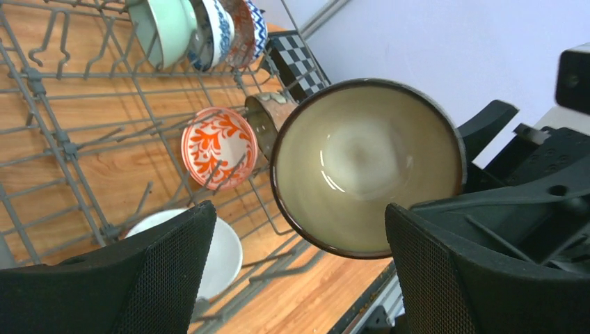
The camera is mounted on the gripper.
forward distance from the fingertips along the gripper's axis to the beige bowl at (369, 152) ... 0.05 m.
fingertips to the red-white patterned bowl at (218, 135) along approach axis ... 0.24 m.
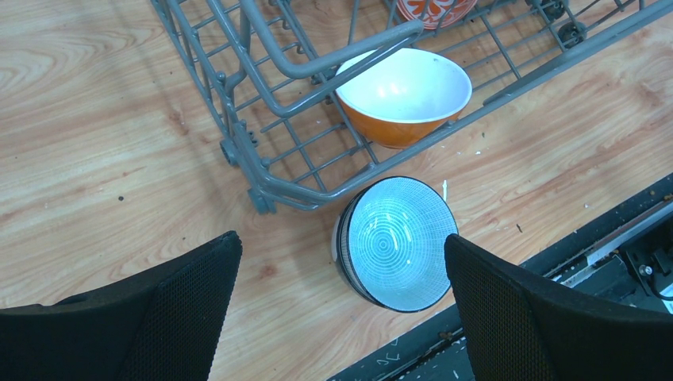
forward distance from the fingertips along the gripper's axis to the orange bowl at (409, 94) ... 0.19 m.
